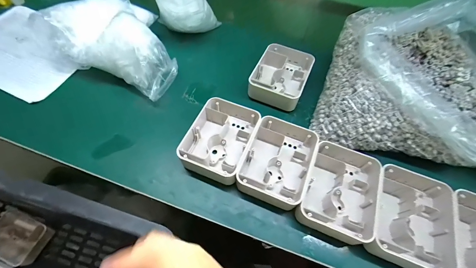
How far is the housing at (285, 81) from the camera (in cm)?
46.2
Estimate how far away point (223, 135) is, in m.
0.366
